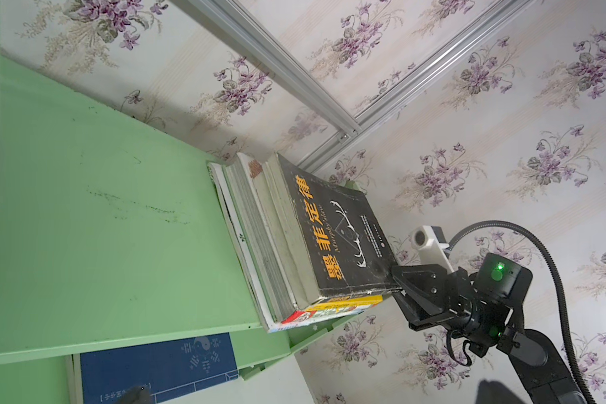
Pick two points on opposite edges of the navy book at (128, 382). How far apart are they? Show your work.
True span ≈ 18.1 cm
Endpoints: (70, 393), (236, 363)
Span in the image = sqrt((236 - 70)^2 + (393 - 363)^2) = 169 px
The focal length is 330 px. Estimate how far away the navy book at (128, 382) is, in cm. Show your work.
Depth = focal length * true span / span in the image = 330 * 18.1 / 169 = 35.3 cm
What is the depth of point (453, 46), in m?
0.75
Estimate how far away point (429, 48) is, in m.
0.74
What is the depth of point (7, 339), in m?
0.15
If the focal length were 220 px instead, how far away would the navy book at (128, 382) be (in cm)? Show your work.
Depth = focal length * true span / span in the image = 220 * 18.1 / 169 = 23.6 cm
